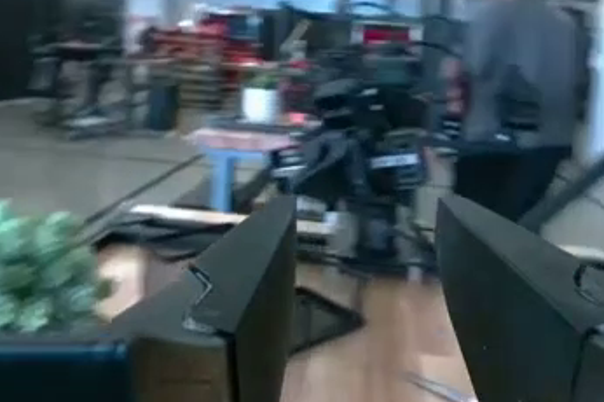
Prompt: Needed: the hand-frame displacement taking the fingertips to the potted plant at (0, 278). Use cm.
Response: 23.4 cm left, 17.5 cm down and 22.9 cm forward from the fingertips.

